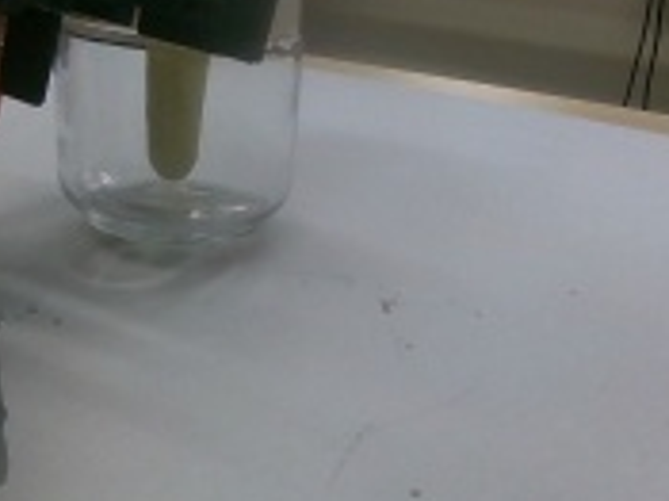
Please tell me the depth of the spot at pixel (x=185, y=124) as seen from the camera. Use metres. A rough figure will do. Just the number. Answer: 0.27
Which is nearer in depth, the spot at pixel (x=86, y=437) or the spot at pixel (x=131, y=319)? Answer: spot at pixel (x=86, y=437)
Report the depth value at the spot at pixel (x=609, y=154). Use metres. A rough figure will do. Just the number. Answer: 0.40
what is distance of the spot at pixel (x=40, y=82) to the camera
Use metres. A rough figure will do. Just the number. Answer: 0.26
From where the camera sits, does the spot at pixel (x=24, y=196) lie nearer than the spot at pixel (x=227, y=323)? Answer yes or no. Answer: No.
